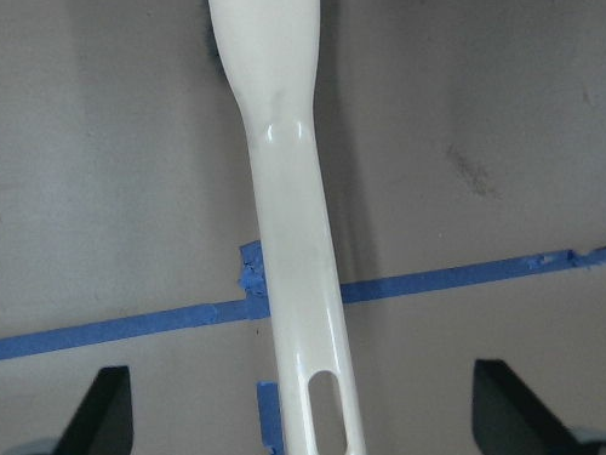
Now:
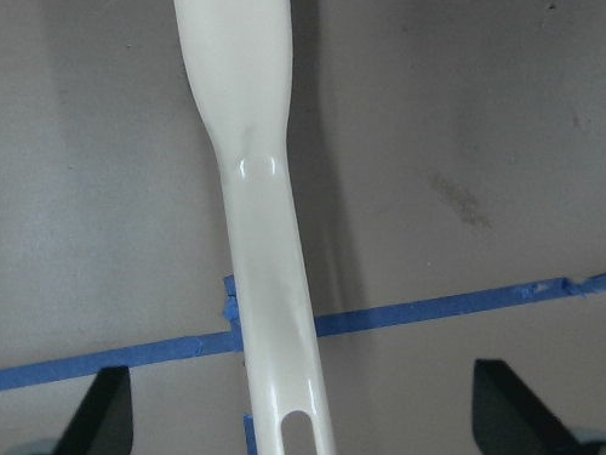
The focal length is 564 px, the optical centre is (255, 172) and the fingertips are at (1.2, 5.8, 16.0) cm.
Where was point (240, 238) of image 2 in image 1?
[269, 201]
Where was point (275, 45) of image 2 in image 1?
[305, 10]
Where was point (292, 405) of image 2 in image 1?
[319, 365]
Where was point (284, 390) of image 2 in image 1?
[311, 350]
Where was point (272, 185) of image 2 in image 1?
[299, 149]
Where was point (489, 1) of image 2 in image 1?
out of view
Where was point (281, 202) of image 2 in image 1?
[309, 166]
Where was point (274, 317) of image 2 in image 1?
[301, 279]
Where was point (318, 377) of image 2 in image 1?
[343, 339]
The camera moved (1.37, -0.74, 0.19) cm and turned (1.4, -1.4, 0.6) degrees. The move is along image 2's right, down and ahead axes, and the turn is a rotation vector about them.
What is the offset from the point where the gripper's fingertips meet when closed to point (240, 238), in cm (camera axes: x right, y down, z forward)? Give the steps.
Match in image 1: (269, 201)
Lens distortion: small
Corrected for the turn = (269, 201) rotated by (-1.4, 1.4, -0.6) degrees = (283, 215)
Parallax in x = 283 - 240 = 43 px
Pixels from centre = 283 - 255 = 28 px
Depth = (focal length * move right - pixels from centre * move ahead) / parallax = (564 * 1.37 - 28 * 0.19) / 43 = (772.68 - 5.32) / 43 = 767.36 / 43 = 17.8 cm
Right of the camera = (x - centre x) * depth / focal length = (240 - 255) * 17.8 / 564 = -0.5 cm
Down from the camera = (y - centre y) * depth / focal length = (238 - 172) * 17.8 / 564 = 2.1 cm
Offset = (right, down, depth) - fingertips = (-0.5, 2.1, 17.8) - (1.2, 5.8, 16.0) = (-1.7, -3.7, 1.8) cm
Would closing now pinch that exact spot? no
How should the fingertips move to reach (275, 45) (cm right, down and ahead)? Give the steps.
Match in image 1: (305, 10)
Lens distortion: small
Corrected for the turn = (305, 10) rotated by (-1.4, 1.4, -0.6) degrees = (317, 24)
Parallax in x = 317 - 275 = 42 px
Pixels from centre = 317 - 255 = 62 px
Depth = (focal length * move right - pixels from centre * move ahead) / parallax = (564 * 1.37 - 62 * 0.19) / 42 = (772.68 - 11.78) / 42 = 760.9 / 42 = 18.1 cm
Right of the camera = (x - centre x) * depth / focal length = (275 - 255) * 18.1 / 564 = 0.6 cm
Down from the camera = (y - centre y) * depth / focal length = (45 - 172) * 18.1 / 564 = -4.1 cm
Offset = (right, down, depth) - fingertips = (0.6, -4.1, 18.1) - (1.2, 5.8, 16.0) = (-0.6, -9.9, 2.1) cm
Would closing now pinch that exact spot? no
